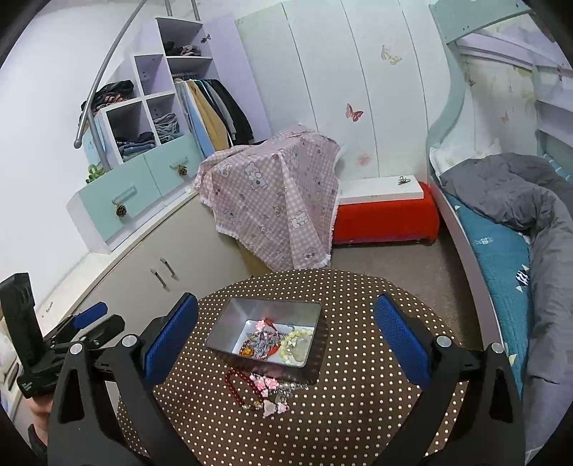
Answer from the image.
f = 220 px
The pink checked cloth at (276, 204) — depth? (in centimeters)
Looks like 99.5 cm.
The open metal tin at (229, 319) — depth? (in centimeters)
Looks like 31.2 cm.
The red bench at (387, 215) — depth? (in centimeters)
Looks like 126.0 cm.
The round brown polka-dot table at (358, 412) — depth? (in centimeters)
Looks like 18.5 cm.
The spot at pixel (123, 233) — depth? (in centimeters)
Looks like 75.4 cm.
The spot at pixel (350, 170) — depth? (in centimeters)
Looks like 152.4 cm.
